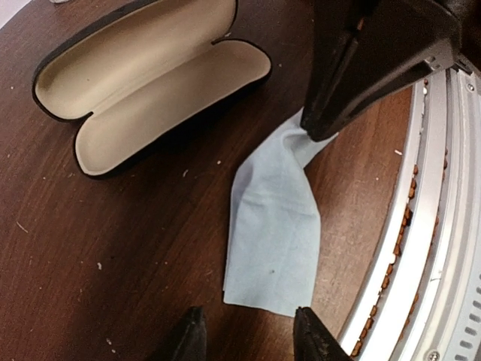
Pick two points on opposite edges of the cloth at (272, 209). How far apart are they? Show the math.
True size ≈ 5.3 cm
Edges: (231, 203), (319, 216)
Size in the image = √((319 − 231)² + (216 − 203)²) = 89 px
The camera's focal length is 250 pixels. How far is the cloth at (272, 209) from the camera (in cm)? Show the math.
Depth = focal length × true size ÷ size in the image = 250 × 5.3 ÷ 89 = 14.9 cm
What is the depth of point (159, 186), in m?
0.161
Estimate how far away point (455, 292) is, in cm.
13.1
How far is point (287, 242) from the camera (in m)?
0.143
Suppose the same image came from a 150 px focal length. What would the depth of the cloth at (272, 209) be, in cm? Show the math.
Depth = focal length × true size ÷ size in the image = 150 × 5.3 ÷ 89 = 8.9 cm
